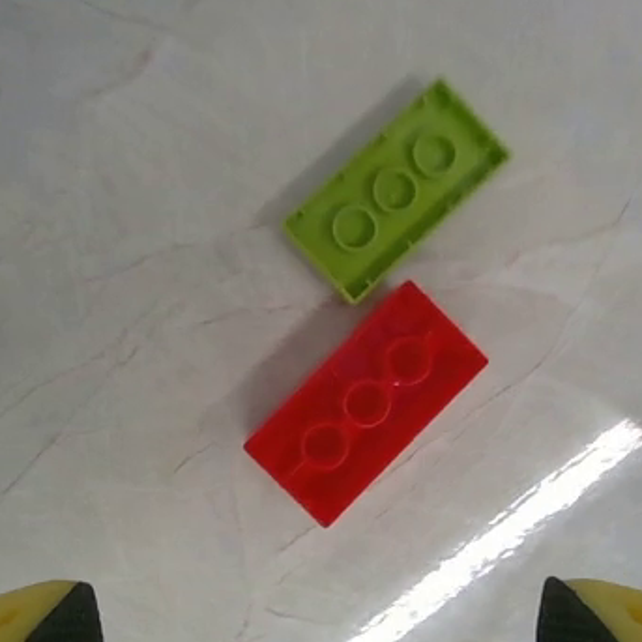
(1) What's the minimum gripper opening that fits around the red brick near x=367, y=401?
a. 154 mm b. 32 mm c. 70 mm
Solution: b. 32 mm
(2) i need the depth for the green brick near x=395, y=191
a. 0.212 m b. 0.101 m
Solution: a. 0.212 m
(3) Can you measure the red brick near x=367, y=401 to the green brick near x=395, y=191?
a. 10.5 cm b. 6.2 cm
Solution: b. 6.2 cm
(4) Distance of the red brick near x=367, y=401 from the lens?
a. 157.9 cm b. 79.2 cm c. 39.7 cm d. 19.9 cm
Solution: d. 19.9 cm
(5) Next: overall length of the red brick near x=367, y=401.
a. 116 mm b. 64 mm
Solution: b. 64 mm
